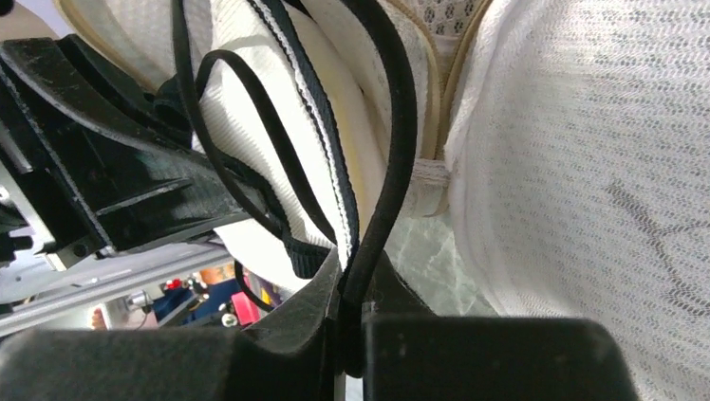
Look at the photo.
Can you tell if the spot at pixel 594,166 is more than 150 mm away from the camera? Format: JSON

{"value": false}

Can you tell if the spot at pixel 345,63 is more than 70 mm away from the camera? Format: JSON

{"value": true}

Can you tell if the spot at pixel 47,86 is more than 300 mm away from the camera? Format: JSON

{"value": false}

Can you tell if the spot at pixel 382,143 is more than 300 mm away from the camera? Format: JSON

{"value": false}

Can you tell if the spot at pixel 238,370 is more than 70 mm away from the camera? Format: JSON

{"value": false}

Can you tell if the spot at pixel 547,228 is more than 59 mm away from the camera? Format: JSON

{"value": true}

